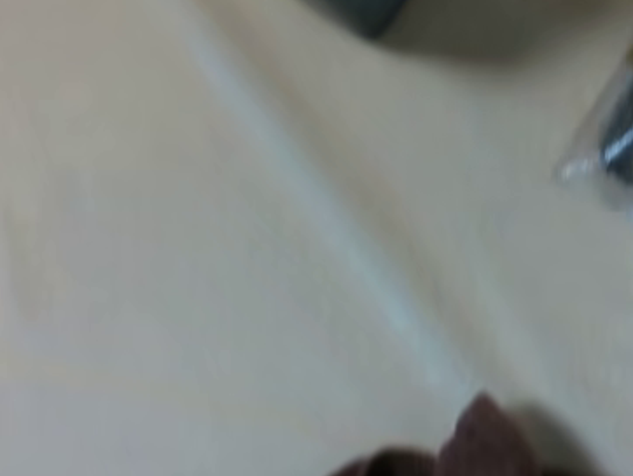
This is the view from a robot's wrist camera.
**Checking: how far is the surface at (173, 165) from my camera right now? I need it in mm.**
412 millimetres

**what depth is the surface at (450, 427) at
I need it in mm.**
387 millimetres

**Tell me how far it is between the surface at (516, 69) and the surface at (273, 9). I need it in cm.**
9.3 centimetres

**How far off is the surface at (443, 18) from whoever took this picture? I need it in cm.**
38.9 centimetres

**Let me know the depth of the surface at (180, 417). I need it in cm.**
41.3 centimetres

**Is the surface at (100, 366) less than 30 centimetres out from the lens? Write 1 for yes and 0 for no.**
0

